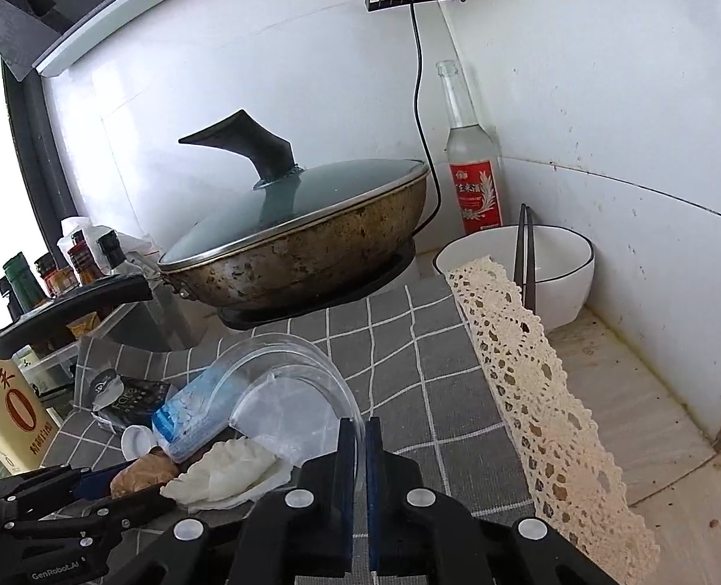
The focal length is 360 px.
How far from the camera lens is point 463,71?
1.464 ft

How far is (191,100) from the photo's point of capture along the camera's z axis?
0.477m

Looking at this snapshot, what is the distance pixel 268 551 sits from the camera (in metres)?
0.054

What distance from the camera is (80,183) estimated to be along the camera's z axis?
0.520m

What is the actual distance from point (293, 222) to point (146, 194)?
0.452 metres

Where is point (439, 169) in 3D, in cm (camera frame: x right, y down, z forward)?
(11.5, -18.3, 50.2)

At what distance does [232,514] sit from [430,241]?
47.9cm

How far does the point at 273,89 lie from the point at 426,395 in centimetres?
50.0

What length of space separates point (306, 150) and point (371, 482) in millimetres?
510

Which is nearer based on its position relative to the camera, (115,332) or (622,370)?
(622,370)

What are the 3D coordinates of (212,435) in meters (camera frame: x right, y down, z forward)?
(-0.092, 0.087, 0.198)

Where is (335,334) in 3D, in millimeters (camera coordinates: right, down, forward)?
(-19, 31, 266)

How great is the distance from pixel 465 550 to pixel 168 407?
22.6 centimetres

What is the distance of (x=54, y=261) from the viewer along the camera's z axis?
35.6 centimetres

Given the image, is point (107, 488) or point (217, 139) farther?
point (217, 139)

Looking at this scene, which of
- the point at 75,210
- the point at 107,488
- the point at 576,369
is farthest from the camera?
the point at 75,210

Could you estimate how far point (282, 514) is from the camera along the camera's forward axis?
0.066 m

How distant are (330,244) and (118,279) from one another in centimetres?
19.7

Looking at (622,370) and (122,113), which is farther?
(122,113)

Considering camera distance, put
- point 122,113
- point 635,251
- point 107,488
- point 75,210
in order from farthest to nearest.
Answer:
point 75,210 → point 122,113 → point 635,251 → point 107,488

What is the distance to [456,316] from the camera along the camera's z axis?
0.721 feet

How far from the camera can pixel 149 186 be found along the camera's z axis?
1.752 ft

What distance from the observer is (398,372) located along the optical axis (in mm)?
202
